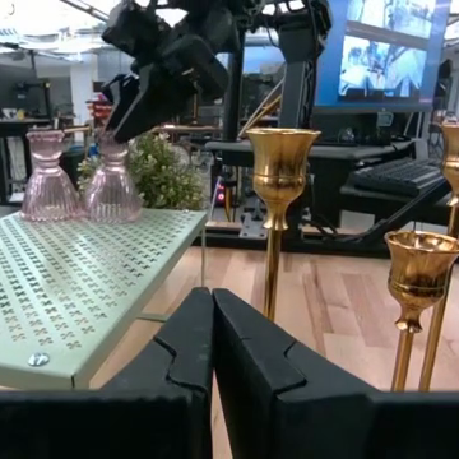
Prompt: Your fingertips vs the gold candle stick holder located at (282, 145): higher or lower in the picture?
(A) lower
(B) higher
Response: A

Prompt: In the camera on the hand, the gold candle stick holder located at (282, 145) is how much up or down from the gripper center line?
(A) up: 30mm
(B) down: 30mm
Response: A

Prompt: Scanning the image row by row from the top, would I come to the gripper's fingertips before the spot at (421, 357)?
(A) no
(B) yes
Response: B

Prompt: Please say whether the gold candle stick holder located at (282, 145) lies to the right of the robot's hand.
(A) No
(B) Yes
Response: B

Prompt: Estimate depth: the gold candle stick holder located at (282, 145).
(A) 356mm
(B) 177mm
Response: B

